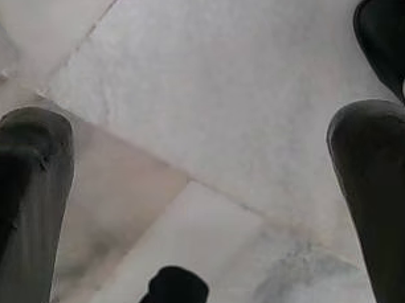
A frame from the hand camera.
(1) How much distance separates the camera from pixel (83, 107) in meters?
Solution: 0.735
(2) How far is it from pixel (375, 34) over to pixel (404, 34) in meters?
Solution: 0.030
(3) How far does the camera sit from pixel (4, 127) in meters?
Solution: 0.086
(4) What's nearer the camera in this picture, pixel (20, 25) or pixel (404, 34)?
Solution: pixel (404, 34)
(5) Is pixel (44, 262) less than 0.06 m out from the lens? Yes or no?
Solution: No.
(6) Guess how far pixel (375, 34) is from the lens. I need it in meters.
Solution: 0.602
